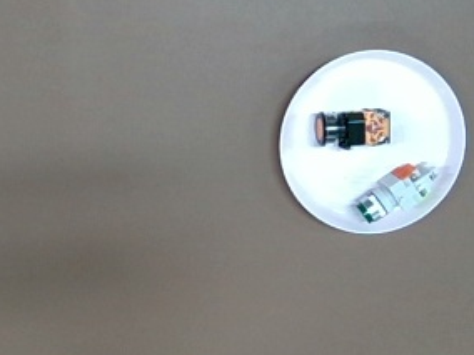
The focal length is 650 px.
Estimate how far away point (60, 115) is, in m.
0.66
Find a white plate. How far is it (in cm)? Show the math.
Location: (324, 177)
Opposite edges: (281, 141), (464, 141)
Size in pixels = 464 - 281 = 183 px
True size ~ 18.4 cm
Distance from the camera = focal length * true size / size in pixels = 650 * 18.4 / 183 = 65.4 cm
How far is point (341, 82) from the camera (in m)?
0.64
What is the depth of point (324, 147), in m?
0.65
